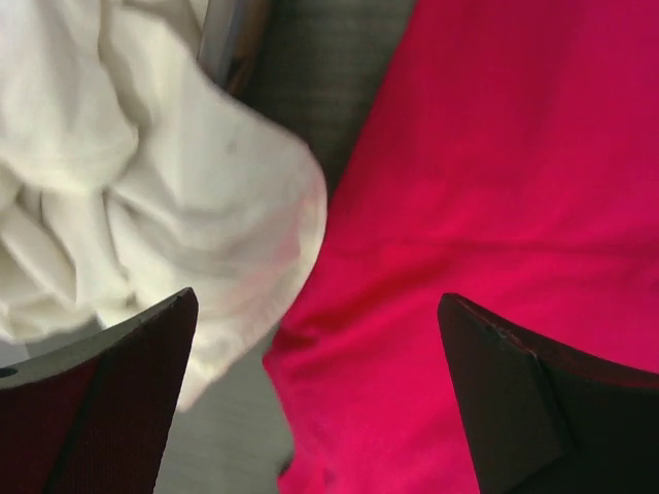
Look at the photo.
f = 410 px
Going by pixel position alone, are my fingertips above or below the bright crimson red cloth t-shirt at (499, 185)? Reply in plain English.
In the photo, the fingertips are below the bright crimson red cloth t-shirt at (499, 185).
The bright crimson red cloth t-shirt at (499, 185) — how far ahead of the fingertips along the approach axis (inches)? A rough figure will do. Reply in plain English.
3 in more.
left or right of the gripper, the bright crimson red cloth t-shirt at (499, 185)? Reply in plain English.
Looks like right.
